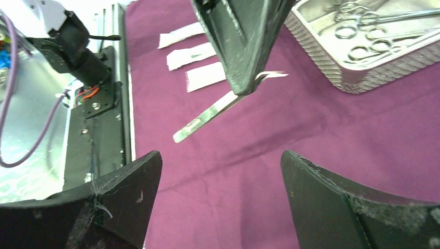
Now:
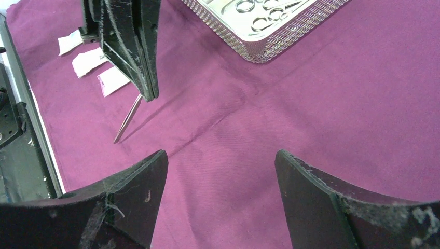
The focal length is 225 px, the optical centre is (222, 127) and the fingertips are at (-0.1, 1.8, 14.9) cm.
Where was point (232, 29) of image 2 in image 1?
[329, 53]
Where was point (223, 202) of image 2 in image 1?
[277, 223]
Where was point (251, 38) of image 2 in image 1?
[350, 66]
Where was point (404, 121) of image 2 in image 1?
out of view
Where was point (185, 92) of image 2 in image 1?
[264, 105]
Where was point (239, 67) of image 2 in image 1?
[327, 93]
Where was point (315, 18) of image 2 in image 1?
[429, 57]
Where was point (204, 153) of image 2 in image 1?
[270, 170]
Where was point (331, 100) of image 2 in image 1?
[433, 152]
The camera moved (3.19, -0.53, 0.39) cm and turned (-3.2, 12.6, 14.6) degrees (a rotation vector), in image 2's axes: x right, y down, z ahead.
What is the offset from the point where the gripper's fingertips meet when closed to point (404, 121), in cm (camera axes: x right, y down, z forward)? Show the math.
Match in image 1: out of view, so can't triangulate
Depth: about 26.3 cm
Right of the camera: about 21.6 cm
Down from the camera: about -0.6 cm
Offset = (right, down, depth) - fingertips = (21.6, -0.6, 26.3) - (-0.1, 1.8, 14.9) = (21.7, -2.4, 11.4) cm
Between the fingers? no
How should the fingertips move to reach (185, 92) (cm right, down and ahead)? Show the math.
Match in image 1: (264, 105)
Lens distortion: small
Without the rotation = (264, 105) rotated by (3.2, -12.6, -14.6) degrees = (206, 89)
Shift in x = 206 - 185 = 21 px
Pixels from centre = 206 - 222 = -16 px
Depth = (focal length * move right - pixels from centre * move ahead) / shift = (225 * 3.19 - (-16) * 0.39) / 21 = (717.75 - (-6.24)) / 21 = 723.99 / 21 = 34.5 cm
Right of the camera = (x - centre x) * depth / focal length = (185 - 222) * 34.5 / 225 = -5.7 cm
Down from the camera = (y - centre y) * depth / focal length = (92 - 127) * 34.5 / 225 = -5.4 cm
Offset = (right, down, depth) - fingertips = (-5.7, -5.4, 34.5) - (-0.1, 1.8, 14.9) = (-5.6, -7.2, 19.6) cm
Between the fingers? no
